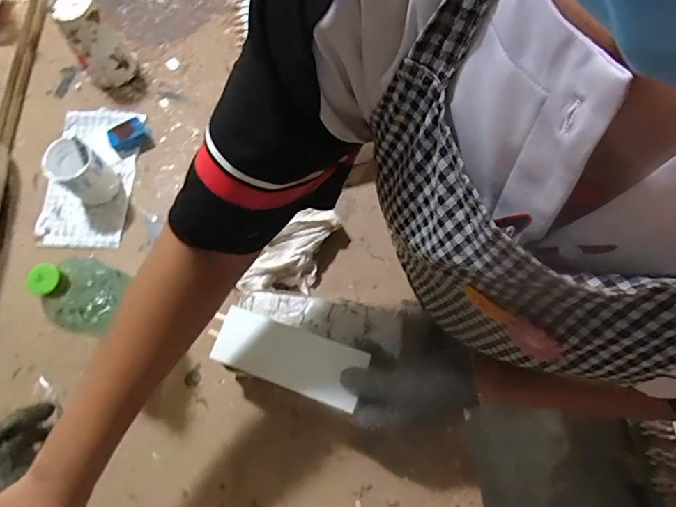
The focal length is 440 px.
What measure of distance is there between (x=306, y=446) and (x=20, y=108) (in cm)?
68.0

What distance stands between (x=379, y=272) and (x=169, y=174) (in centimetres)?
35.4

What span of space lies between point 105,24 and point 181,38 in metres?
0.137

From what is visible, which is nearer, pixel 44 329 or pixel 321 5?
pixel 321 5

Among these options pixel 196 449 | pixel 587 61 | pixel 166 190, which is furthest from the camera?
pixel 166 190

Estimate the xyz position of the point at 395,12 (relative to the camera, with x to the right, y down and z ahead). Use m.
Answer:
(0.030, -0.126, 0.232)

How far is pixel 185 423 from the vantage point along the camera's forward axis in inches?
21.85

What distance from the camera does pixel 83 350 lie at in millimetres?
572

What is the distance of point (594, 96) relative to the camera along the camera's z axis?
179 millimetres

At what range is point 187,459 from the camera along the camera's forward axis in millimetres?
537

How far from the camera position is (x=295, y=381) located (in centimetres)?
47.7

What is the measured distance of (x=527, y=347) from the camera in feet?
1.042

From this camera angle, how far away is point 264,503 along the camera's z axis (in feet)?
1.711

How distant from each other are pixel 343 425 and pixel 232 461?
13.9 centimetres

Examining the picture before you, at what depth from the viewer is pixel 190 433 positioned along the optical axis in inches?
21.67

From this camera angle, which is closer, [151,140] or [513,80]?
[513,80]

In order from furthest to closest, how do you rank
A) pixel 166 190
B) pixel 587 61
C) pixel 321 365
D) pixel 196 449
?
pixel 166 190
pixel 196 449
pixel 321 365
pixel 587 61

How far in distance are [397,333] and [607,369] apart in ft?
0.834

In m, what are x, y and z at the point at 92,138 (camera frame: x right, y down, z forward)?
(-0.387, -0.181, 0.700)

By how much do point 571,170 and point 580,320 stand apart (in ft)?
0.390

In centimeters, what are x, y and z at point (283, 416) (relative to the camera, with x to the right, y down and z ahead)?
(-6.7, 20.0, 54.7)

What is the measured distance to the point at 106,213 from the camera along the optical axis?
2.128 ft

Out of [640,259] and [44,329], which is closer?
[640,259]
